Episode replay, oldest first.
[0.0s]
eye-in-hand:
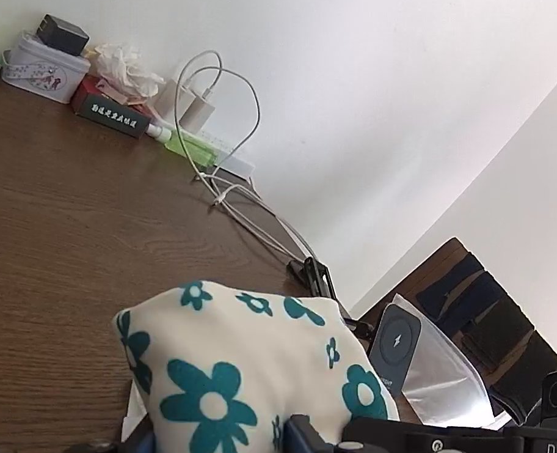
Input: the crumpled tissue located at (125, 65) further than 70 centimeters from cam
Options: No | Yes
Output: No
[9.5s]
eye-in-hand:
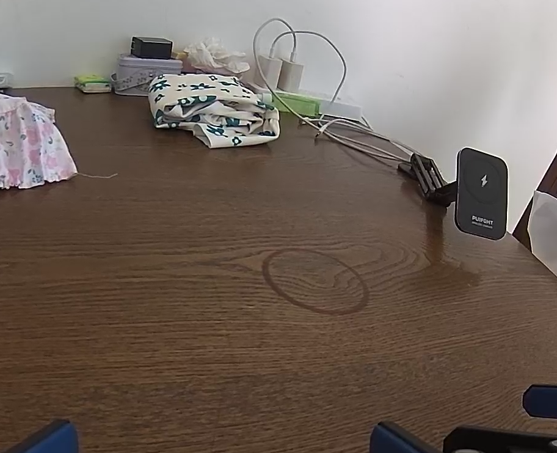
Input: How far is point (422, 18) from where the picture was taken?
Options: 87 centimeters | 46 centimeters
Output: 87 centimeters
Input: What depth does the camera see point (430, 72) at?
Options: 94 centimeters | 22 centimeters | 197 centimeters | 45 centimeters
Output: 94 centimeters
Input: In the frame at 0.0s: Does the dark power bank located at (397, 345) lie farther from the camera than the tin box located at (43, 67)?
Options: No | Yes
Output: No
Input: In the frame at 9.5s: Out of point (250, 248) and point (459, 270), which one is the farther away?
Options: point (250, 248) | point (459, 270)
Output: point (459, 270)
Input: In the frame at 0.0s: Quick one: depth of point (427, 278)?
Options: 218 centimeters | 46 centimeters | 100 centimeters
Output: 100 centimeters
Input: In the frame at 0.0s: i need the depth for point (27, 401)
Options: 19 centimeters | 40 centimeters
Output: 19 centimeters
